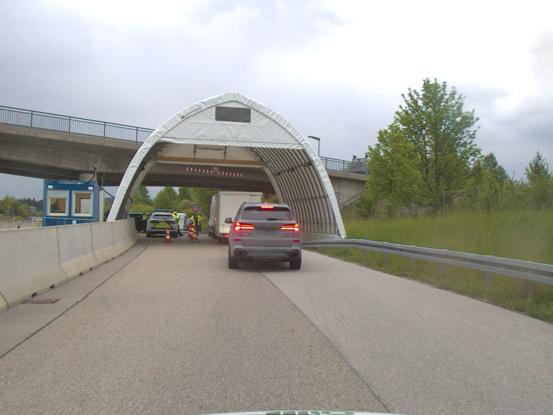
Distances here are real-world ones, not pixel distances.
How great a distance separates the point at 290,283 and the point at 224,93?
14975 millimetres

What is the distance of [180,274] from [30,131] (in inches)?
1104

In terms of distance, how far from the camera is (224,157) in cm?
3529

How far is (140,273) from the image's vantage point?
1365 centimetres

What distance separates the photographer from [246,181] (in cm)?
5718

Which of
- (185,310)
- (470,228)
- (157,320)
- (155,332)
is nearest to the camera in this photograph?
(155,332)

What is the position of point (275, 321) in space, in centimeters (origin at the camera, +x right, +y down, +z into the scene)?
(-2, 150, 774)

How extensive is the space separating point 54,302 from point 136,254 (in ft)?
34.3

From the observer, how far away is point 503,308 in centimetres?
891

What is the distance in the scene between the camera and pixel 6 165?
42.7 meters

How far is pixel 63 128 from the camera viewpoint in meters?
38.5

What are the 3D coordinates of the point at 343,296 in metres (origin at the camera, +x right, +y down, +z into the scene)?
(1.23, 1.55, 10.21)

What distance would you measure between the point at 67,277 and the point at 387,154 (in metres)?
27.8

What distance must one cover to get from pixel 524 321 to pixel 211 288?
564cm

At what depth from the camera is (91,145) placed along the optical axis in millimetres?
40218

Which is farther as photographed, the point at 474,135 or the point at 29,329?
the point at 474,135

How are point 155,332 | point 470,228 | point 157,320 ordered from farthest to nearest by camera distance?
point 470,228
point 157,320
point 155,332

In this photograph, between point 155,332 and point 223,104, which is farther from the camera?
point 223,104

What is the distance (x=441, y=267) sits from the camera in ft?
43.5

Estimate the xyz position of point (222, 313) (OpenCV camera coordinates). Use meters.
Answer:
(-0.80, 1.50, 8.32)

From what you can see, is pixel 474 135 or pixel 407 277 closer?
pixel 407 277

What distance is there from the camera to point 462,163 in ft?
134

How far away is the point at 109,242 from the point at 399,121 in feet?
101
